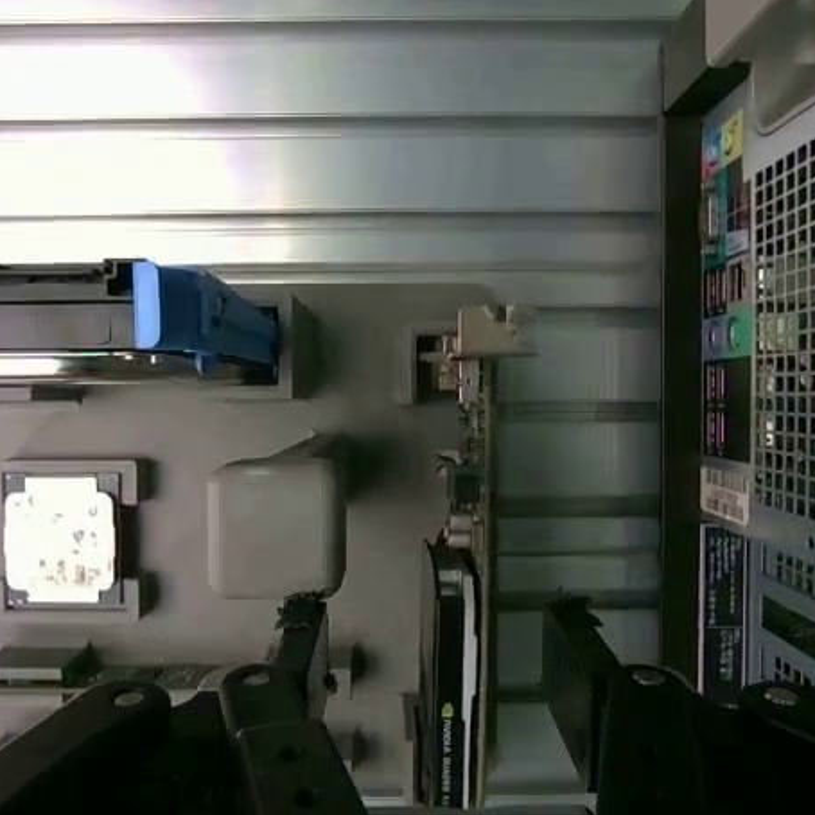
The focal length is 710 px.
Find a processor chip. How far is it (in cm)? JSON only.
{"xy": [58, 539], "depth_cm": 27.6}
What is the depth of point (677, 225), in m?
0.28
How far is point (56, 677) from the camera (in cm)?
26.8
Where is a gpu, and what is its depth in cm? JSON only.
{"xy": [453, 668], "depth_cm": 21.7}
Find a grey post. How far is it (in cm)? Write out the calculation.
Pixel: (273, 525)
Edge pixels: (207, 517), (345, 517)
Size in the image = 345 - 207 = 138 px
Real size: about 3.0 cm
Distance from the camera = focal length * real size / size in the image = 710 * 3.0 / 138 = 15.4 cm
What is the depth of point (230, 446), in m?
0.29
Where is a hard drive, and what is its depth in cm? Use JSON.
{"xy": [4, 318], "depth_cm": 14.1}
